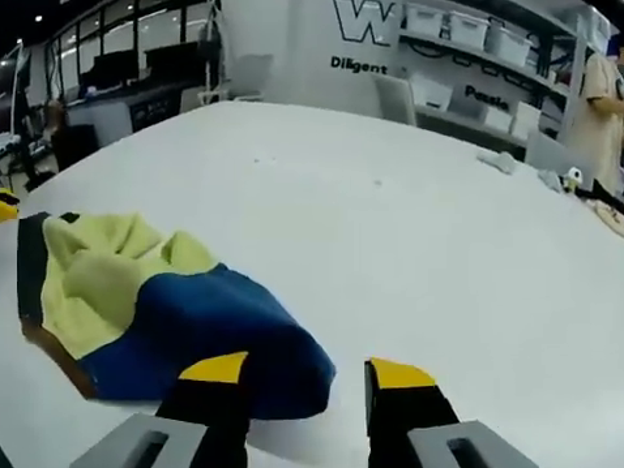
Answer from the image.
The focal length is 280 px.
Could you check which is nearer to the camera, the point at (456, 103) or the point at (299, 162)? Reply in plain English. Answer: The point at (299, 162), I think.
What is the direct line distance between the point at (299, 162) and the point at (85, 209)? Roughly is fine. Reply in plain English. Answer: About 0.4 m apart.
Please identify which of the point at (304, 31) and the point at (85, 209) is nearest the camera. Reply in plain English. Answer: The point at (85, 209) is closer.
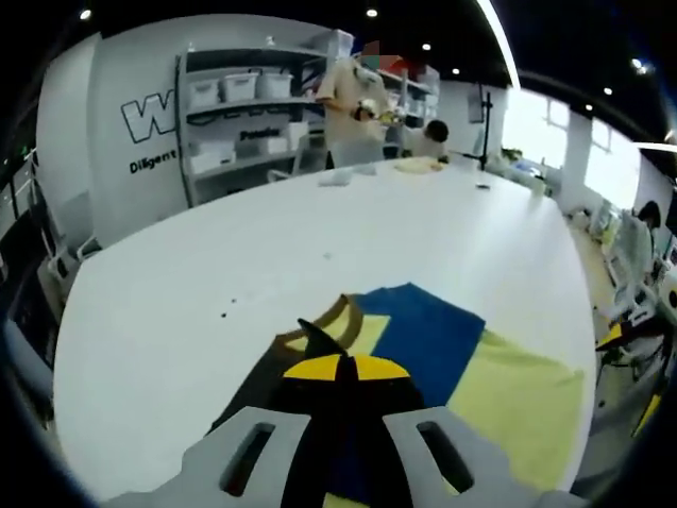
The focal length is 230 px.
Could you check which is nearer to the camera, the person located at (355, 116) or the white table located at (265, 254)? Reply in plain English. Answer: The white table, I think.
What is the direct line distance between the shirt located at (509, 396) and the person located at (355, 116)? Roughly is fine. Reply in plain English. Answer: About 1.4 m apart.
Please identify which of the point at (471, 260) and the shirt located at (509, 396) is nearest the camera. Reply in plain English. Answer: The shirt located at (509, 396) is closer.
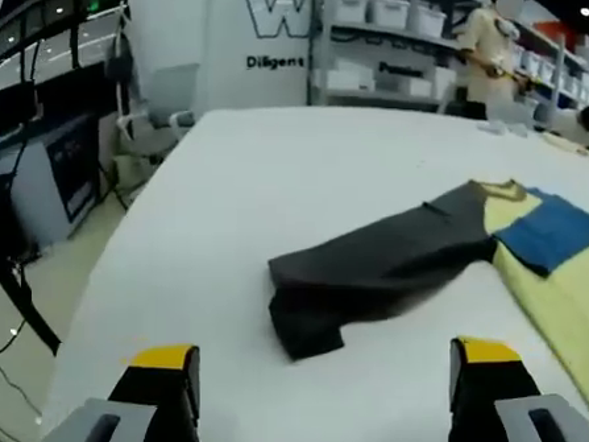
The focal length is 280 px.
Could you check which is nearer to the camera, the cuff located at (298, 329) or the point at (289, 44)? Reply in plain English. Answer: The cuff located at (298, 329), I think.
What is the direct line distance between the grey sleeve located at (376, 271) and the point at (170, 120)? Roughly is fine. Reply in plain English. Answer: About 1.7 m apart.
Please identify which of the white counter located at (224, 190) and the grey sleeve located at (376, 271) is nearest the camera. Reply in plain English. Answer: The grey sleeve is closer.
